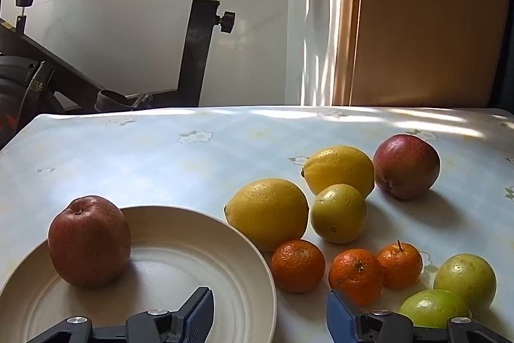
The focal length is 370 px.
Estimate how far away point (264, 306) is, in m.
0.226
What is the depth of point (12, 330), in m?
0.196
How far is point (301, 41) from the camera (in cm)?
91.1
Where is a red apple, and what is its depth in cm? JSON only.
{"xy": [91, 232], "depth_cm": 22.5}
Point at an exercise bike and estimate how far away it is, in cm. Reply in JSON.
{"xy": [17, 79], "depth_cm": 74.5}
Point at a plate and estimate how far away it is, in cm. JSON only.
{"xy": [183, 250], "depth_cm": 28.4}
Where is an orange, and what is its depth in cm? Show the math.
Position in the image: (298, 263)
Opposite edges: (270, 266), (325, 266)
Apparent size = 325 - 270 = 55 px
Real size: about 3.8 cm
Distance = focal length * real size / apparent size = 370 * 3.8 / 55 = 25.6 cm
